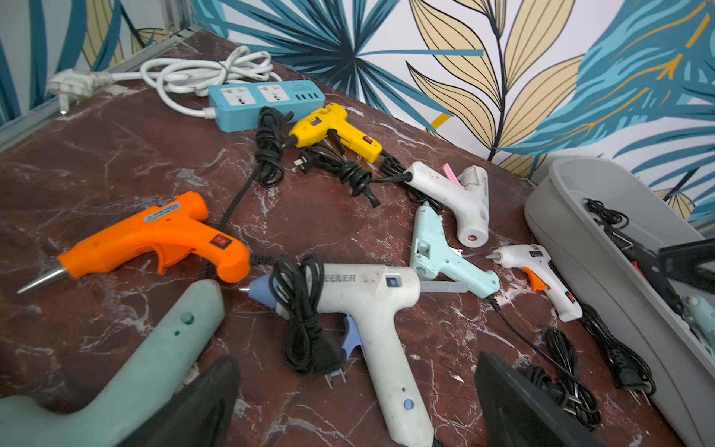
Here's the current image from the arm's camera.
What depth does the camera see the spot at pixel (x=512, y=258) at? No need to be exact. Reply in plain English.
36 cm.
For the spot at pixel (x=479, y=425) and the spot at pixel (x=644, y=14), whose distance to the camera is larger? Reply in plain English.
The spot at pixel (x=644, y=14), I'd say.
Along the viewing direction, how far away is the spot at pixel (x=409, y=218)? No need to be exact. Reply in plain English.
36 cm, roughly.
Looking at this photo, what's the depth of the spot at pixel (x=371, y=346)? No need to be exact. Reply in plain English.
It's about 22 cm away.
